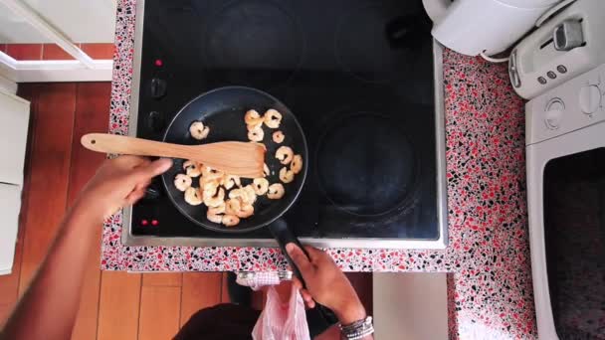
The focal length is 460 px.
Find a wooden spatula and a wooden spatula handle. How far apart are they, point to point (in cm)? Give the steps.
Wooden spatula: at (200, 153), depth ≈ 73.7 cm
Wooden spatula handle: at (132, 146), depth ≈ 71.7 cm
Offset across the image ≈ 10.2 cm
Depth offset = 73.7 - 71.7 = 2.0 cm
Straight-line distance = √(offset across the image² + depth offset²) = √(10.2² + 2.0²) = 10.4 cm
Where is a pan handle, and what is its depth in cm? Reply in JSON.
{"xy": [292, 238], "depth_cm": 73.7}
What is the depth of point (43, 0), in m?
0.985
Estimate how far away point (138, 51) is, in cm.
81.0
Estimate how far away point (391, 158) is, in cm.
80.2
